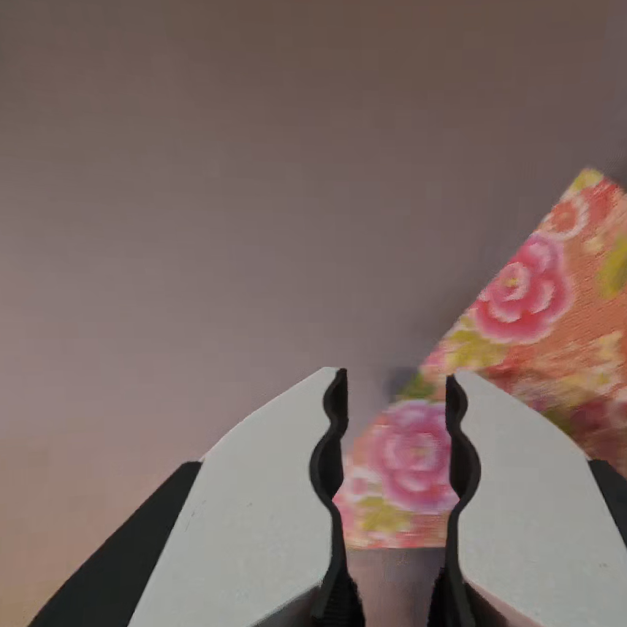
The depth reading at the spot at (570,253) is 14.6 centimetres.
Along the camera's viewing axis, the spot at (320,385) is 11.7 centimetres out.
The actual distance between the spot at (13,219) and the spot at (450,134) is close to 18.5 centimetres.
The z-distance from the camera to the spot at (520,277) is 15.0 centimetres.
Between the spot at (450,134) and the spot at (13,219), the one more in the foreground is the spot at (450,134).
